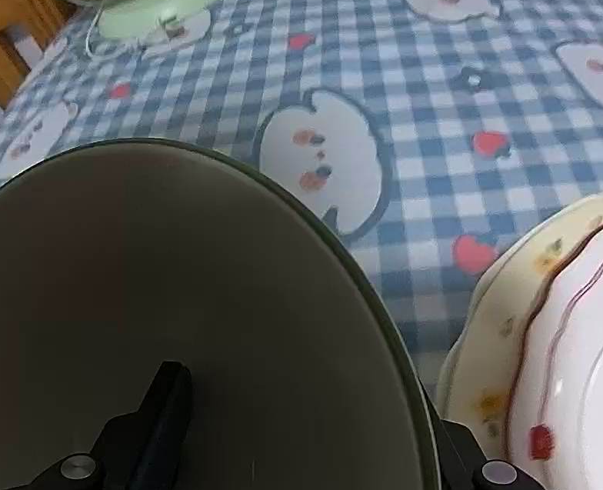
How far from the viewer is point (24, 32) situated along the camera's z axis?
597 millimetres

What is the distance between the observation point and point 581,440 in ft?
0.452

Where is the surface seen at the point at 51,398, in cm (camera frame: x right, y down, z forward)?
(-6.8, 4.2, 11.2)

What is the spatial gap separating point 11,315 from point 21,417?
2.9 cm

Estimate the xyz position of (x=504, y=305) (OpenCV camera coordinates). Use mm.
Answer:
(75, 22, 162)

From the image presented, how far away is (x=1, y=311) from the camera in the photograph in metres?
0.107

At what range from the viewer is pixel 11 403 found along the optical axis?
108 millimetres

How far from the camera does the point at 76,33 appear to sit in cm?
49.1

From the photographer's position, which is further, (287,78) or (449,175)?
(287,78)

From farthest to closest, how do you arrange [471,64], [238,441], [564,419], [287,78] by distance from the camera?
[287,78] > [471,64] > [564,419] > [238,441]

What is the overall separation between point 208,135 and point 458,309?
201 mm

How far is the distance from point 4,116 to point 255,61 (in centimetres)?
28.4

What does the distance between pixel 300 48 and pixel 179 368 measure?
0.307 m

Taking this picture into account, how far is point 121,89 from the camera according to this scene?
1.247 ft

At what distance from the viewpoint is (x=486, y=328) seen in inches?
6.27

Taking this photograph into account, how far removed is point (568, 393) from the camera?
0.139 m

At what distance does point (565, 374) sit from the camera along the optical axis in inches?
5.55

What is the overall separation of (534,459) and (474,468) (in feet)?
0.221

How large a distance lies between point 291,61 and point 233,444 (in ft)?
1.006

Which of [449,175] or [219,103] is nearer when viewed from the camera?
[449,175]

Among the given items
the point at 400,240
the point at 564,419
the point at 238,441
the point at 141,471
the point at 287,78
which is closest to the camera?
the point at 141,471

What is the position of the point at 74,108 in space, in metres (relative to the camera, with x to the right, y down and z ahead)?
(-0.205, -0.126, 0.384)

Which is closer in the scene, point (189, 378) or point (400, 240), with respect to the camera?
point (189, 378)
